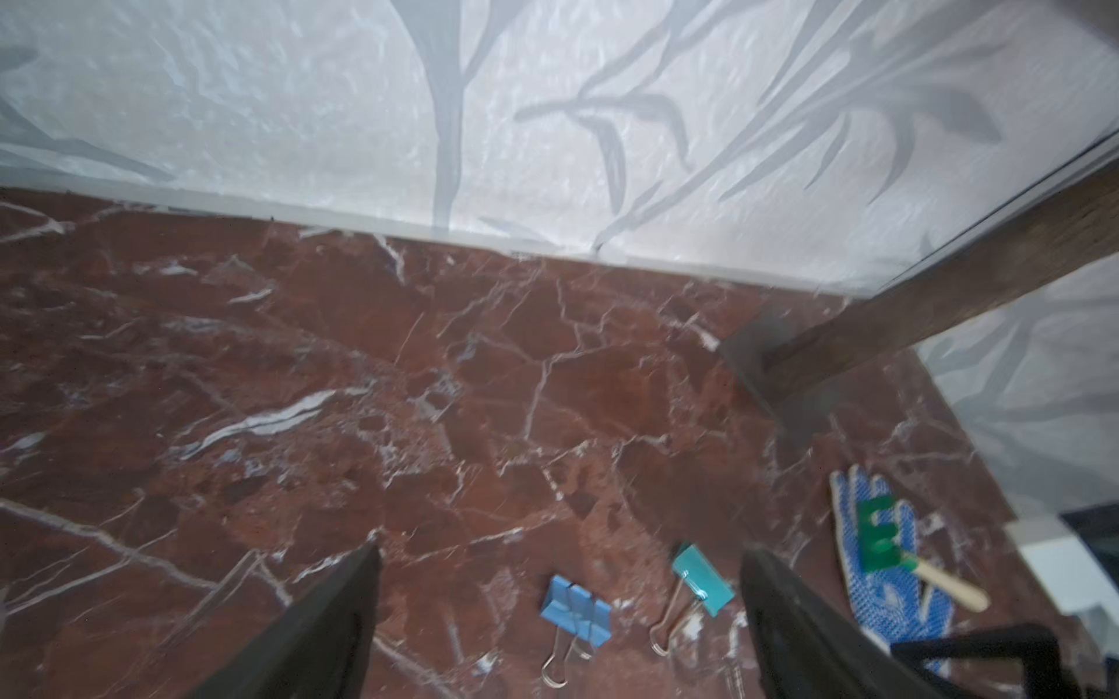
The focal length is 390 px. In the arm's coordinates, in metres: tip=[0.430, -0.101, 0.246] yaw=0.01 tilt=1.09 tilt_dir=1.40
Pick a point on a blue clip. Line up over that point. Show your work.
Blue clip: at (573, 610)
Going straight down, the gripper lands at: (449, 607)
Offset right in the image: about 0.088 m
Offset up in the image: about -0.002 m
Image right, in the arm's axes = (cos(yaw), sin(yaw)) = (cos(0.01), sin(0.01)) = (1.000, 0.010)
Image up, in the arm's axes = (-sin(yaw), cos(yaw)) = (-0.010, 1.000)
Move = offset right * image right + offset up * image up = 0.088 * (1.000, 0.010) + (-0.002) * (-0.010, 1.000) = (0.088, -0.001) m
New position = tip + move = (0.430, -0.101) + (0.088, -0.001) = (0.518, -0.102) m
Length of the move = sqrt(0.088^2 + (-0.001)^2) = 0.088 m
Lined up before the move (within 0.02 m)? 0.088 >= 0.02, so no
